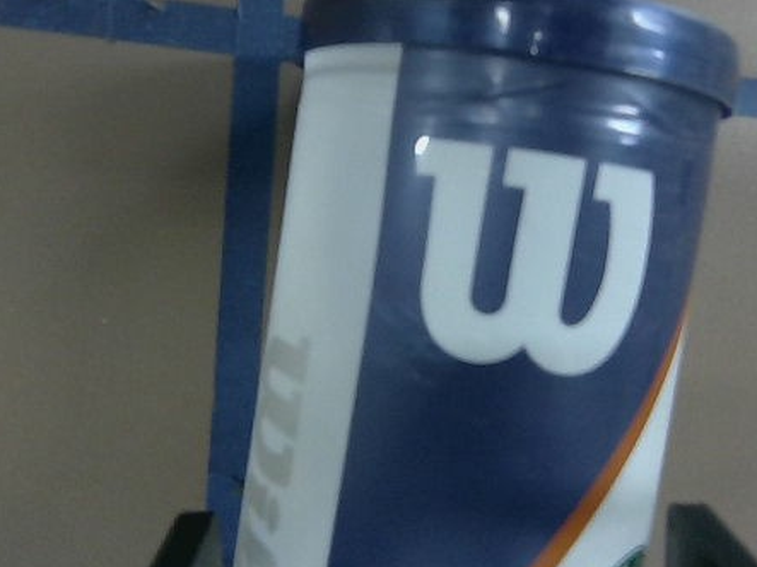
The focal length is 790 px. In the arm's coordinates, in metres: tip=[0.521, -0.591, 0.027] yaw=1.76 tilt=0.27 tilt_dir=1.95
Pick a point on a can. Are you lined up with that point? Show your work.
Can: at (503, 146)
Spot straight below the gripper: (438, 532)
Error right in the picture ≈ -0.006 m (as if seen from straight overhead; perspective puts the point's pixel right of the landing spot)
Error up in the picture ≈ 0.073 m
Picture right, in the arm's axes = (cos(yaw), sin(yaw)) = (cos(1.76), sin(1.76)) = (-0.188, 0.982)
Picture up, in the arm's axes = (-sin(yaw), cos(yaw)) = (-0.982, -0.188)
Move = error right × picture right + error up × picture up = -0.006 × (-0.188, 0.982) + 0.073 × (-0.982, -0.188) = (-0.071, -0.020) m
Goal = tip + move = (0.521, -0.591) + (-0.071, -0.020) = (0.450, -0.611) m
Distance to move = √((-0.071)² + (-0.020)²) = 0.074 m
Lined up (within 0.02 m)? 0.074 ≥ 0.02, so no
